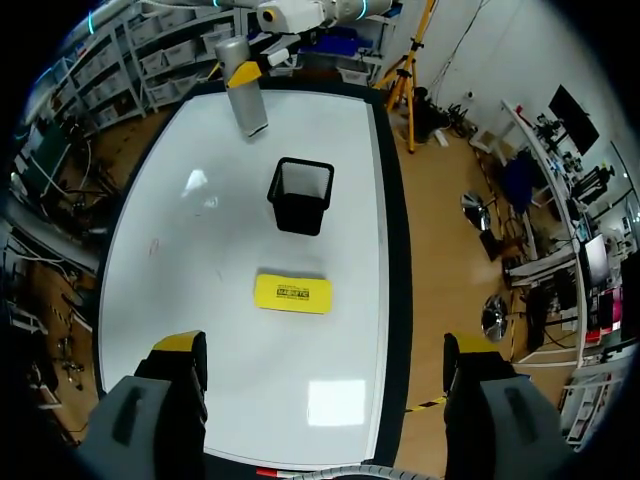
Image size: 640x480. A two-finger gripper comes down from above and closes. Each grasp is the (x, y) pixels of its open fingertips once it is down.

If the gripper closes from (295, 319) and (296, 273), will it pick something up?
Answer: Yes

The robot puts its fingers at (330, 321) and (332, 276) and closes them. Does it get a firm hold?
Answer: No

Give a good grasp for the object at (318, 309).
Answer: [[291, 318], [295, 273]]

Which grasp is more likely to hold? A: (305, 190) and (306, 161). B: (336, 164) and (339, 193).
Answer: A

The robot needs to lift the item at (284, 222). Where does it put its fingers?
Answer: [[271, 206], [329, 212]]

